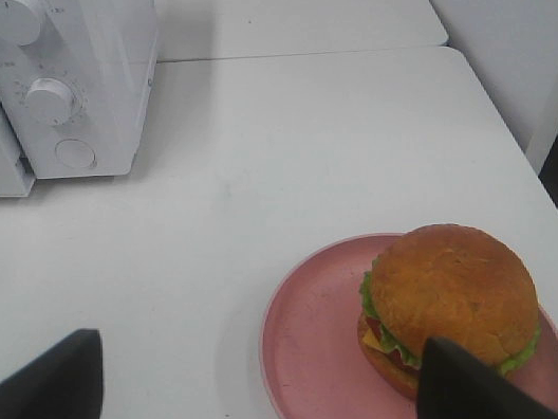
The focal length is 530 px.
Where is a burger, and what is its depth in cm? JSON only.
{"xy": [451, 305], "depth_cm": 28.8}
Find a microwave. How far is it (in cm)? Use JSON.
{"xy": [67, 84], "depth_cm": 44.8}
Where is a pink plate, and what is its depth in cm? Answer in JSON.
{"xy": [319, 368], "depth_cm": 35.5}
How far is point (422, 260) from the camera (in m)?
0.305
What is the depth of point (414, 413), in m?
0.332
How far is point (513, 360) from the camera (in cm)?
30.2
